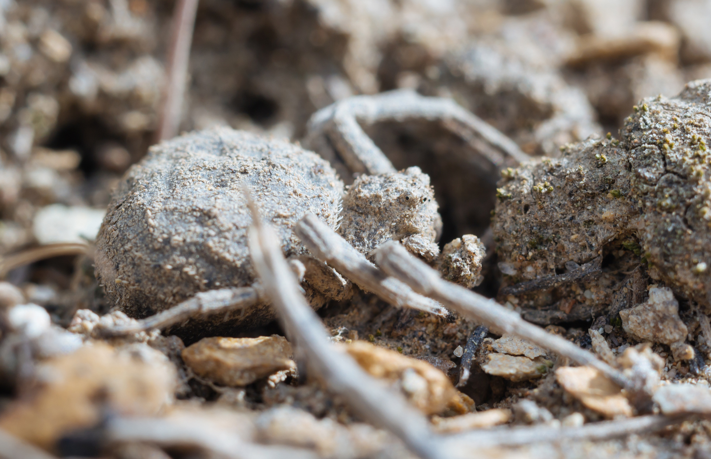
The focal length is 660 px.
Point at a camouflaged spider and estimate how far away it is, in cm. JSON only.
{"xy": [288, 183], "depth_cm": 2.4}
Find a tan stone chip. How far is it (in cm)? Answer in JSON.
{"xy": [408, 377], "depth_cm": 2.0}
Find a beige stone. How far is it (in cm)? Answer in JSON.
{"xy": [239, 359], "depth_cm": 2.2}
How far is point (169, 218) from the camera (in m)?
0.023
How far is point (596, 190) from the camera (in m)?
0.024
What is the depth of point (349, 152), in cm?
2.8
